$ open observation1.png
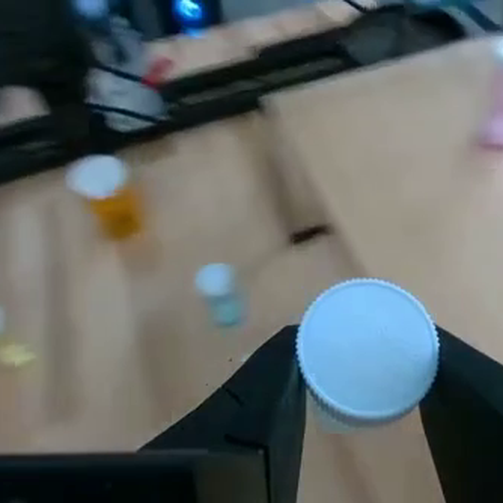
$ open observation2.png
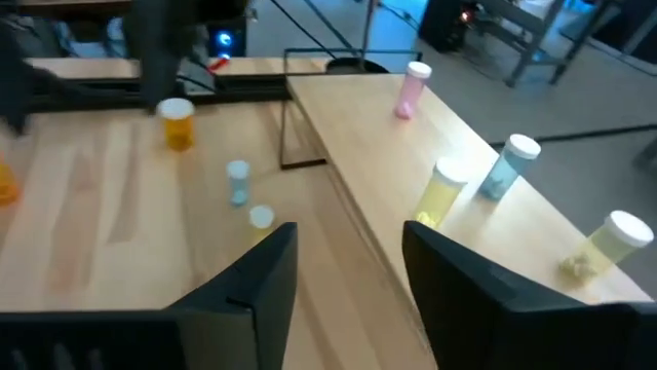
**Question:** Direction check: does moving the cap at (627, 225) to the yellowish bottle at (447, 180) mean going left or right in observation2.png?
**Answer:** left

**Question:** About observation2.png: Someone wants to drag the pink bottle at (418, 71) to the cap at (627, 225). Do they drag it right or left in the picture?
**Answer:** right

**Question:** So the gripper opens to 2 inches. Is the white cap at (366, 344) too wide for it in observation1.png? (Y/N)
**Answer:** N

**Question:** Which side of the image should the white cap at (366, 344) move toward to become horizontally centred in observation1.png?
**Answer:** left

